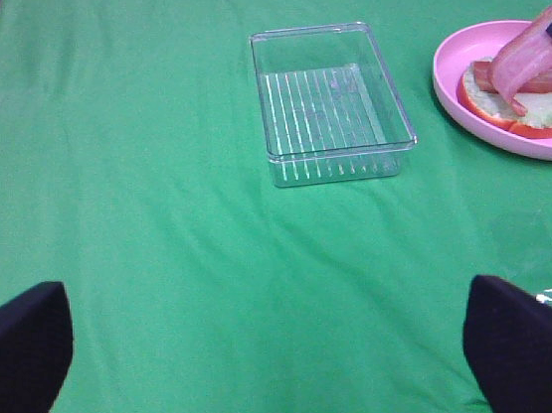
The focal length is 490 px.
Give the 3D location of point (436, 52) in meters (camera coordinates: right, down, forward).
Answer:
(0.173, -0.168, 0.530)

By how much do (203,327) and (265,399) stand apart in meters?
0.071

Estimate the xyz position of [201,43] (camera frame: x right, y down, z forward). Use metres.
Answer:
(-0.093, -0.204, 0.603)

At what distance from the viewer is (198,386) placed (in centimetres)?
35.5

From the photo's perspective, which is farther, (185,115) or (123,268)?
(185,115)

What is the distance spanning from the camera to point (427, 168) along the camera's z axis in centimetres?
47.5

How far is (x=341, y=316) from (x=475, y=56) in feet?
1.182

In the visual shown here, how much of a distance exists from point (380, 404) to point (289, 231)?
0.154m

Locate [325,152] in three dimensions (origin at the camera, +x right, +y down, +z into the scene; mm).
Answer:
(44, -48, 432)

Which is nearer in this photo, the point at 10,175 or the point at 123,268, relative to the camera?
the point at 123,268

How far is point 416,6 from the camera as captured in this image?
645 mm

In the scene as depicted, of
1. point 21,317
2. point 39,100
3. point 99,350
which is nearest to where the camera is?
point 21,317

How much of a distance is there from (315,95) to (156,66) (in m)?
0.195

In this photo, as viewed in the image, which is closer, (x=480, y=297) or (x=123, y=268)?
(x=480, y=297)

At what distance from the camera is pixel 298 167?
44.9 cm

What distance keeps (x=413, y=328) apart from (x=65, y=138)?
15.01 inches

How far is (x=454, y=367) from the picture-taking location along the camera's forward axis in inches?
14.21

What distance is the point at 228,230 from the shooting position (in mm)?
434

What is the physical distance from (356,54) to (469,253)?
26.4 cm

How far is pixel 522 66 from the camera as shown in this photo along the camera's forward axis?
0.457 metres

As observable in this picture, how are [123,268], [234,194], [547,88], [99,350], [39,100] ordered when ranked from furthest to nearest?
1. [39,100]
2. [547,88]
3. [234,194]
4. [123,268]
5. [99,350]

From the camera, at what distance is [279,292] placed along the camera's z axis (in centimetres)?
39.7

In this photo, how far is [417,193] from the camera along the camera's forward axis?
45.6 cm
